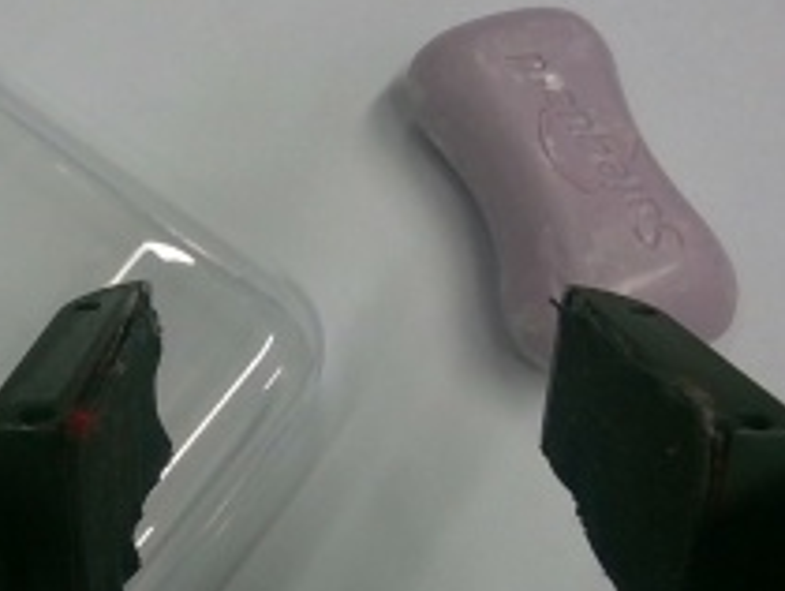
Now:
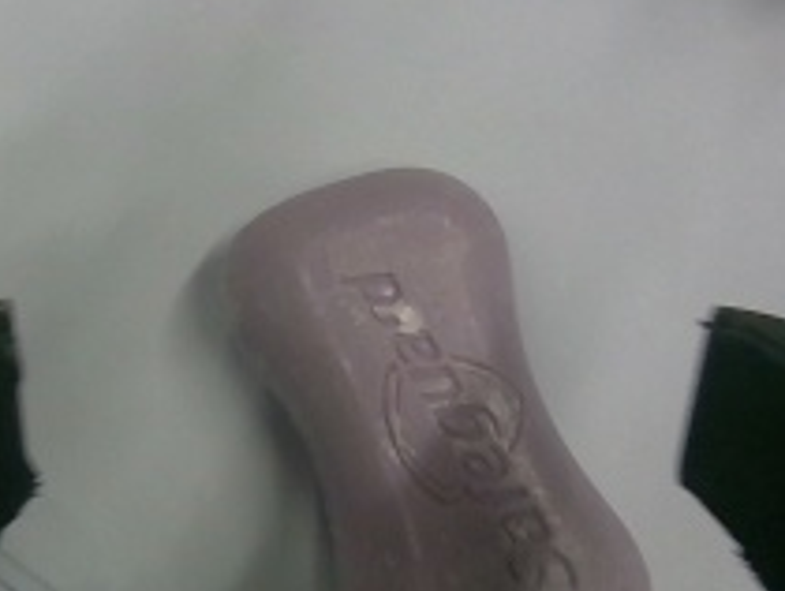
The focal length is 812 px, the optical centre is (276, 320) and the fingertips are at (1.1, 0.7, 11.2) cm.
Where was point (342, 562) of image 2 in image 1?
[502, 253]
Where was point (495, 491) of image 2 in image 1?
[622, 186]
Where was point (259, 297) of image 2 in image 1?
[443, 75]
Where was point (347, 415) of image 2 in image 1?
[510, 140]
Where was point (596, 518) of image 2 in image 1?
[693, 214]
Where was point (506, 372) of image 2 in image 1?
[622, 120]
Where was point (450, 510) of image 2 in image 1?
[591, 196]
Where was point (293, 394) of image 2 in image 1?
[467, 141]
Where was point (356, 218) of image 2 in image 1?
[512, 24]
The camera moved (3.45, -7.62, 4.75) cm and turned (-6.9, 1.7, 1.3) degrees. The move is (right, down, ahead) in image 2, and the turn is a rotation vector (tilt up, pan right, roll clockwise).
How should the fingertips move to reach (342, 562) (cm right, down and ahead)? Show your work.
Same point in image 1: (502, 253)
Lens distortion: small
With the camera's turn undone = (502, 253) rotated by (6.9, -1.7, -1.3) degrees = (477, 149)
Disparity in y = 149 - 562 = -413 px
Pixels from centre = 149 - 320 = -171 px
Depth = (focal length * move down - pixels from centre * move ahead) / disparity = (812 * (-7.62) - (-171) * 4.75) / (-413) = (-6187.44 - (-812.25)) / (-413) = -5375.19 / (-413) = 13.0 cm
Right of the camera = (x - centre x) * depth / focal length = (342 - 276) * 13.0 / 812 = 1.1 cm
Down from the camera = (y - centre y) * depth / focal length = (562 - 320) * 13.0 / 812 = 3.9 cm
From the fingertips = (right, down, depth) - fingertips = (1.1, 3.9, 13.0) - (1.1, 0.7, 11.2) = (0.0, 3.2, 1.8) cm
Is that point where the fingertips would close? no
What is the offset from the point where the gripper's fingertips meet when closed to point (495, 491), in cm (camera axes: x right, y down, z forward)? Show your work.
Same point in image 1: (622, 186)
Lens distortion: small
With the camera's turn undone = (622, 186) rotated by (6.9, -1.7, -1.3) degrees = (599, 78)
Disparity in y = 78 - 491 = -413 px
Pixels from centre = 78 - 320 = -242 px
Depth = (focal length * move down - pixels from centre * move ahead) / disparity = (812 * (-7.62) - (-242) * 4.75) / (-413) = (-6187.44 - (-1149.5)) / (-413) = -5037.94 / (-413) = 12.2 cm
Right of the camera = (x - centre x) * depth / focal length = (495 - 276) * 12.2 / 812 = 3.3 cm
Down from the camera = (y - centre y) * depth / focal length = (491 - 320) * 12.2 / 812 = 2.6 cm
From the fingertips = (right, down, depth) - fingertips = (3.3, 2.6, 12.2) - (1.1, 0.7, 11.2) = (2.2, 1.9, 1.0) cm
Is that point where the fingertips would close? no
